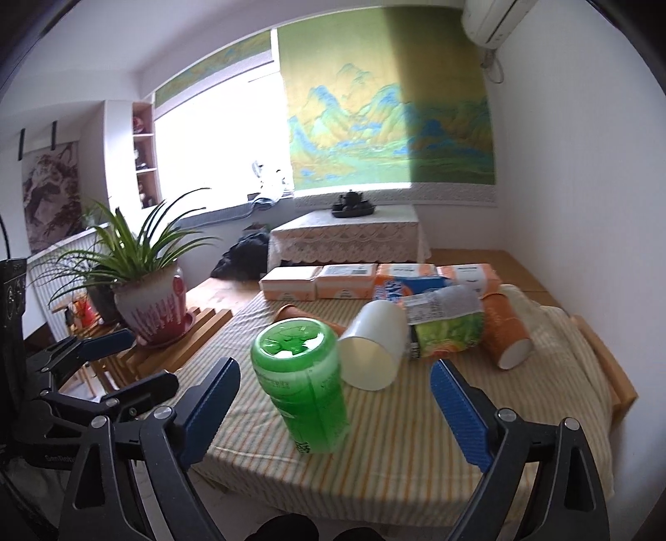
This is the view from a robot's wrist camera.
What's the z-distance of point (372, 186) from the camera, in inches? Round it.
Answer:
65 inches.
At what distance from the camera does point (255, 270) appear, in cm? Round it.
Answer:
150 centimeters.
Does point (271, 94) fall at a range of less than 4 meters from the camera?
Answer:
Yep.
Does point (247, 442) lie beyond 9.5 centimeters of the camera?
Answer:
Yep.
